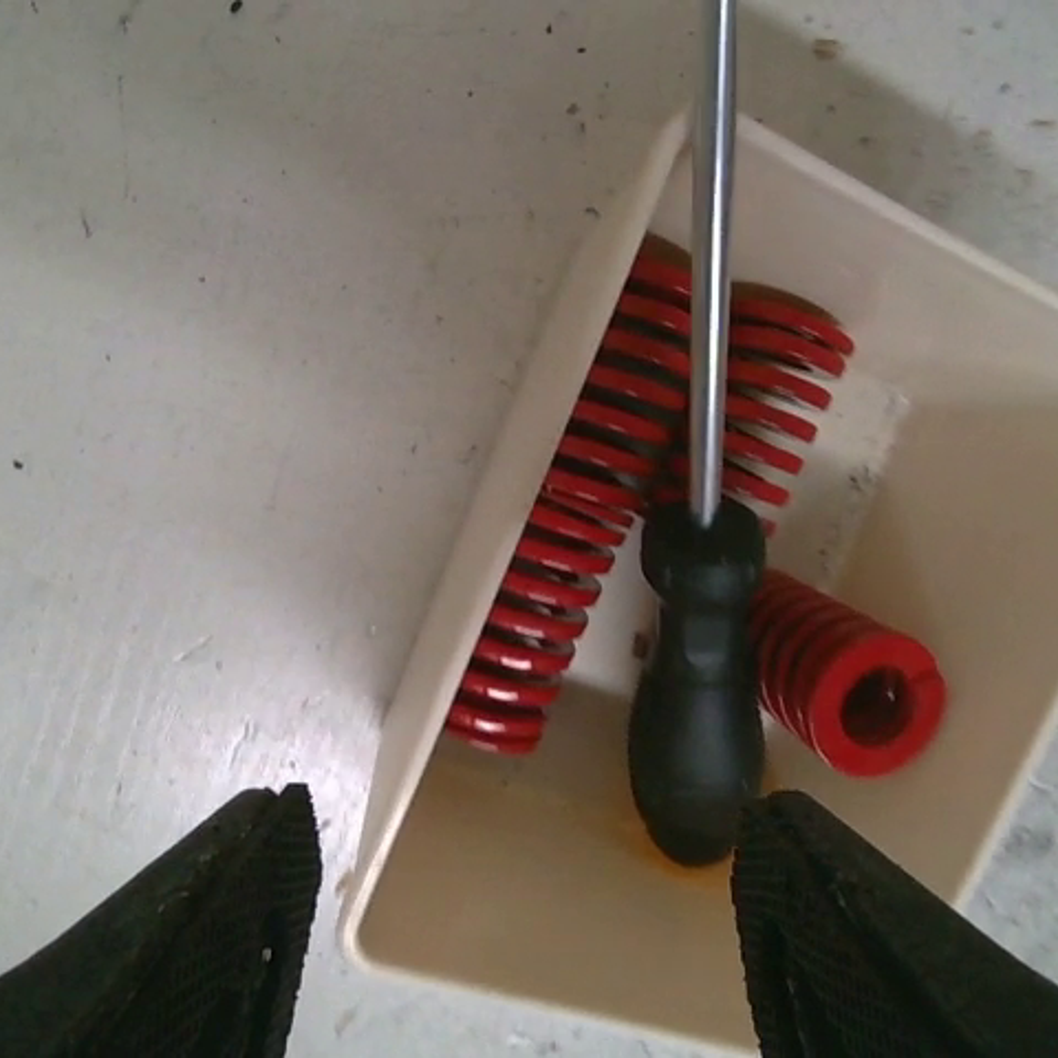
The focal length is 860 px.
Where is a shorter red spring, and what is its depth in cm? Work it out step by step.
Location: (851, 684)
Opposite edges: (805, 743), (868, 617)
Apparent span = √((868 - 805)² + (743 - 617)²) = 141 px
Real span ≈ 2.8 cm
Depth = focal length · real span / apparent span = 860 · 2.8 / 141 = 17.1 cm
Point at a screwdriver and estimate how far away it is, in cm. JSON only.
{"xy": [695, 721], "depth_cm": 17.5}
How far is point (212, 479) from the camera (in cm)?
18.7
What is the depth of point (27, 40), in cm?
16.6
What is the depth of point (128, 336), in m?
0.179
